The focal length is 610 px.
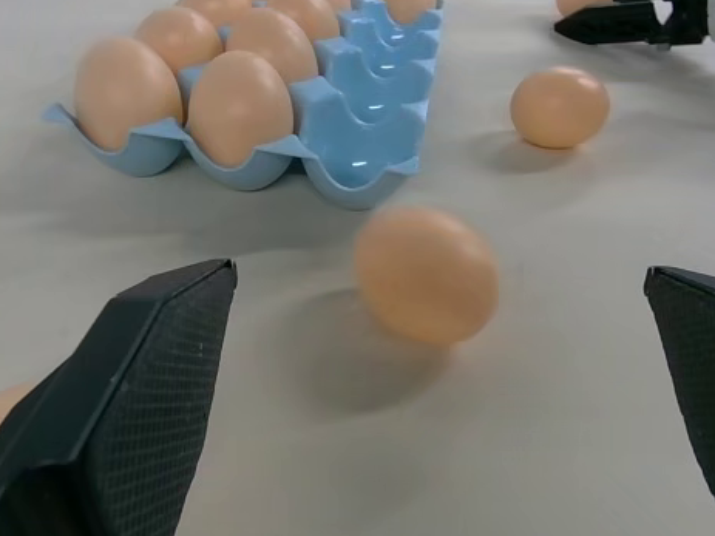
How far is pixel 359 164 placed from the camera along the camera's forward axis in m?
0.25

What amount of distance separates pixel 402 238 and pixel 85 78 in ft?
0.49

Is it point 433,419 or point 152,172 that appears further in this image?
point 152,172

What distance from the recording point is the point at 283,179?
0.27 m

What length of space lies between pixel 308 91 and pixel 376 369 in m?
0.13

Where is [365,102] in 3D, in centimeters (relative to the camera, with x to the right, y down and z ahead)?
(0.4, -7.8, 28.3)

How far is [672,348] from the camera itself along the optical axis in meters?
0.09

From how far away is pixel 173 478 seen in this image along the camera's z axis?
77 millimetres

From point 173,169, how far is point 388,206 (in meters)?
0.09

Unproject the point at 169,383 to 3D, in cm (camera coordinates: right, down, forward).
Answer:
(-2.3, 1.4, 7.6)

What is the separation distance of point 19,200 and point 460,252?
0.17m

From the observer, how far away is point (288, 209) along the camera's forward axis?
249mm

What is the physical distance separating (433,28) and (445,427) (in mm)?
273

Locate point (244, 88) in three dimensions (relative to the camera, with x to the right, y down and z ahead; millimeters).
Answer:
(-43, -69, 236)

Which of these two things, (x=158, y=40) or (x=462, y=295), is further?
(x=158, y=40)

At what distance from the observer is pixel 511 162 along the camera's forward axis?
11.57 inches

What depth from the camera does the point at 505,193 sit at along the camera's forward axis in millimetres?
270

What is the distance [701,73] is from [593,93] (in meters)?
0.19

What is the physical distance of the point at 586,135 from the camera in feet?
0.98

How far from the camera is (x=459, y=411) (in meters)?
0.17

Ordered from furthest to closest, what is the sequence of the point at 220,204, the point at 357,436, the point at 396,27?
the point at 396,27, the point at 220,204, the point at 357,436

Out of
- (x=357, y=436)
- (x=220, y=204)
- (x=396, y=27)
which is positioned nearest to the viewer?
(x=357, y=436)

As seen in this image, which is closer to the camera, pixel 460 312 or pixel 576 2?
pixel 460 312
